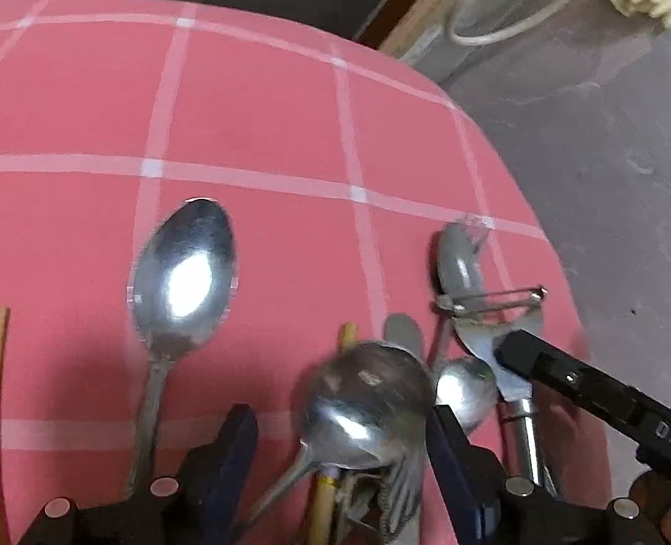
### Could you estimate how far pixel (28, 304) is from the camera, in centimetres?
9.9 centimetres, roughly.

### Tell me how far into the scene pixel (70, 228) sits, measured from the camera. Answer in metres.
The depth is 0.117 metres.

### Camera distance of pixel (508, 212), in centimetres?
Maybe 26.0 centimetres.

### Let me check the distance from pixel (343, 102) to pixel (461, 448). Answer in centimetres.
Roughly 19.6 centimetres in a straight line.

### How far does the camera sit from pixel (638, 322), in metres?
I'd say 0.452 metres.

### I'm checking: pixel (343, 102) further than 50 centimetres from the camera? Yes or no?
no

